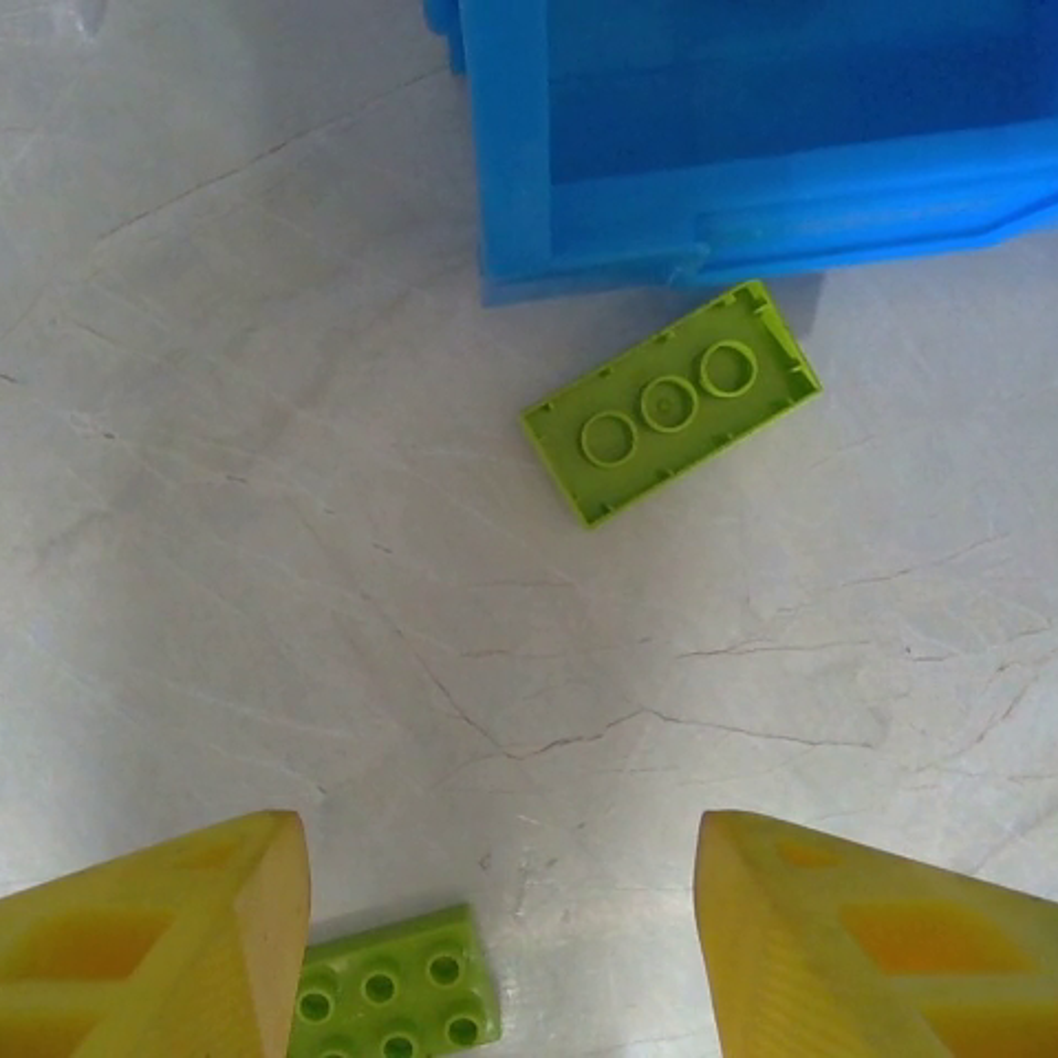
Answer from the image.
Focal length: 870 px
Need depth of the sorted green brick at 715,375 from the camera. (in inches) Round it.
The camera is 8 inches from the sorted green brick at 715,375.
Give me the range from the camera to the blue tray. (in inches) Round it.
I'd estimate 8 inches.
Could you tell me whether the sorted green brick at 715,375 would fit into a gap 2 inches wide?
yes
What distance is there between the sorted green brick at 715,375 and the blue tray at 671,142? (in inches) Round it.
Around 2 inches.
